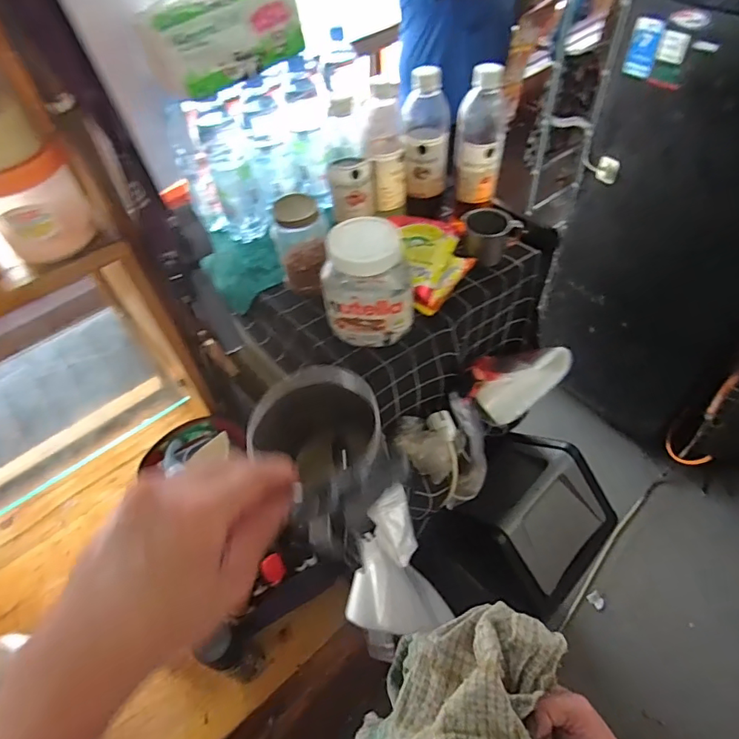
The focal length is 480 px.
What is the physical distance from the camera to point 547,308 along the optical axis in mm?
1696

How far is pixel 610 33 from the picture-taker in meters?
1.214

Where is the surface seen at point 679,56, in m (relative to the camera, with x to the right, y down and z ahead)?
(0.677, -0.685, 1.053)

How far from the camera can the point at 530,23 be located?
5.101 feet

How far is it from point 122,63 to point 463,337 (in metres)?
0.589

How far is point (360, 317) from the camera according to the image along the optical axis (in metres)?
0.607

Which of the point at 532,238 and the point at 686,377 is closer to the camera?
the point at 532,238

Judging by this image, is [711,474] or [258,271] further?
[711,474]

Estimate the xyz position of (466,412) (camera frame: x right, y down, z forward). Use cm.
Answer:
(15.0, 6.6, 74.5)

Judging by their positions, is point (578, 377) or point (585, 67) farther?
point (578, 377)

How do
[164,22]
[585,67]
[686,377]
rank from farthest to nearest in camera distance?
[686,377] > [585,67] > [164,22]

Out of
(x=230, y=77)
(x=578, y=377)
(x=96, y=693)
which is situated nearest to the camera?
(x=96, y=693)

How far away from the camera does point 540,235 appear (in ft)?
2.532

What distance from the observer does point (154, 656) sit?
0.217 meters

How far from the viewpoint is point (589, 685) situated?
1.275 metres

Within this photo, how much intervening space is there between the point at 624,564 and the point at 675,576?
0.146 m

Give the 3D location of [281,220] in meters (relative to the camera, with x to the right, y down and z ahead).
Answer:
(-0.117, -0.197, 0.637)

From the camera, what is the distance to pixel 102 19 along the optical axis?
1.968ft

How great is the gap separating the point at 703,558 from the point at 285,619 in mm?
1367

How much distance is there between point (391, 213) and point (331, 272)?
246 millimetres

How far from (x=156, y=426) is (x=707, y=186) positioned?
4.728 feet

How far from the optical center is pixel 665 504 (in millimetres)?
1536

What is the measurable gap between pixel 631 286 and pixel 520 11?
100.8 centimetres
